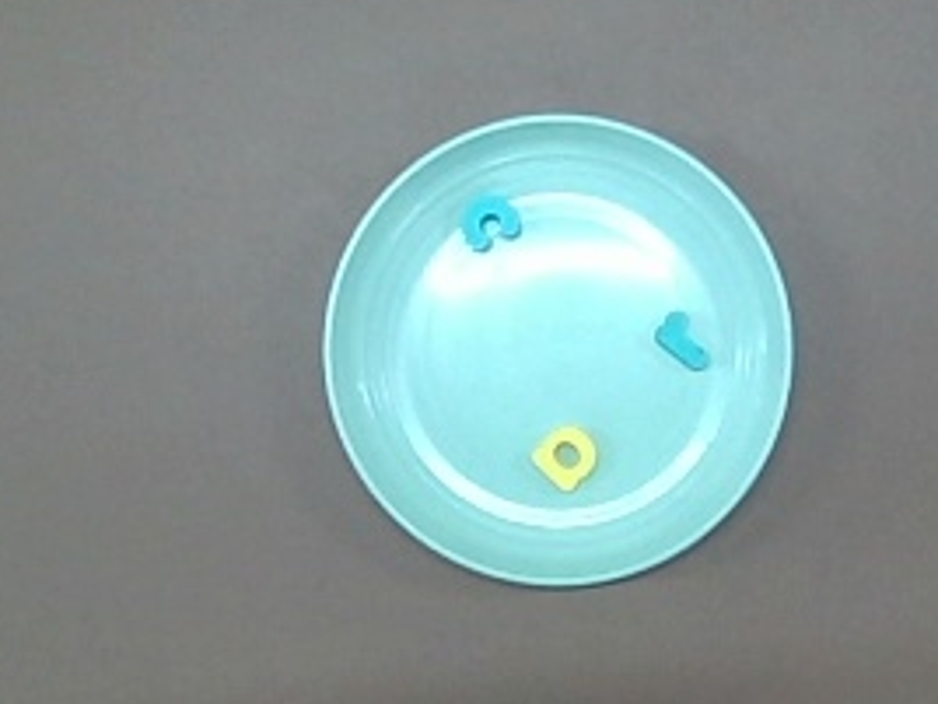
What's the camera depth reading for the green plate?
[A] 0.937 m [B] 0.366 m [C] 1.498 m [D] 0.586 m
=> D
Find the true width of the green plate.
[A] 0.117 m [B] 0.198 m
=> B
